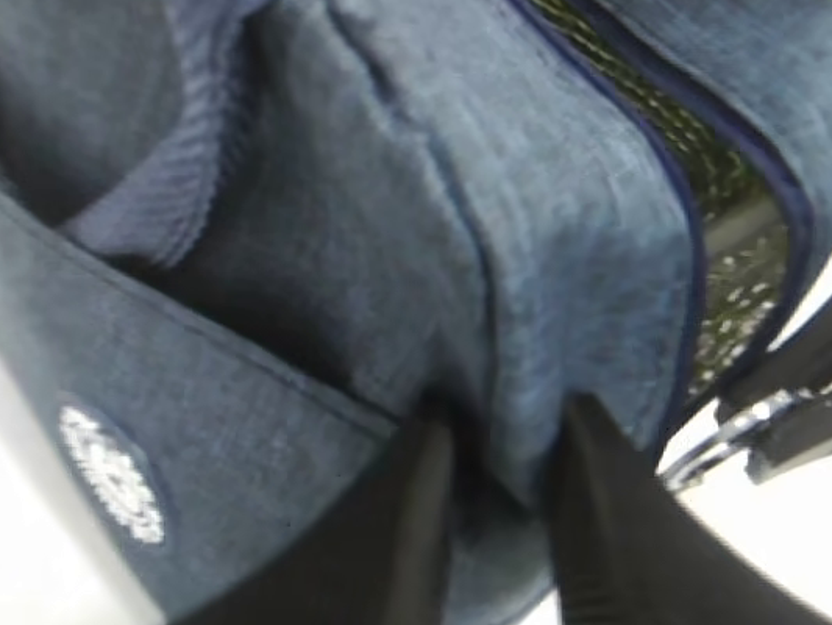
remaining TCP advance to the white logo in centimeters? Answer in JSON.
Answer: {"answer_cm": 3.2}
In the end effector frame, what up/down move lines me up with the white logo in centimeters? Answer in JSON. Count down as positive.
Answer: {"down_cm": 2.9}
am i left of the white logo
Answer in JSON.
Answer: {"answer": false}
